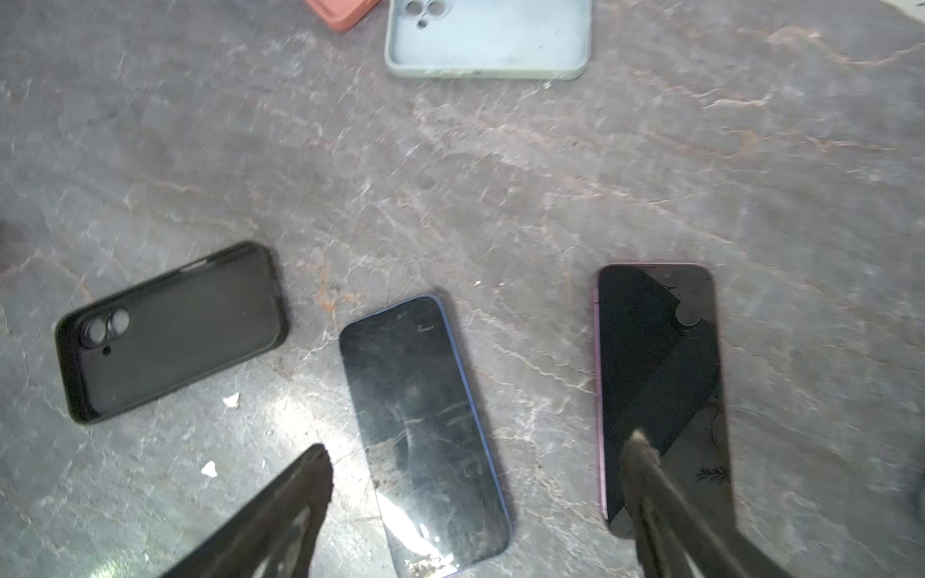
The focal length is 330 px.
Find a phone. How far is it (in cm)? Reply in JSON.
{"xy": [431, 468], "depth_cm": 19.6}
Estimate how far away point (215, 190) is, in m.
0.247
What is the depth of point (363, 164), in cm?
24.1
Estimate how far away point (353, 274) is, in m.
0.228
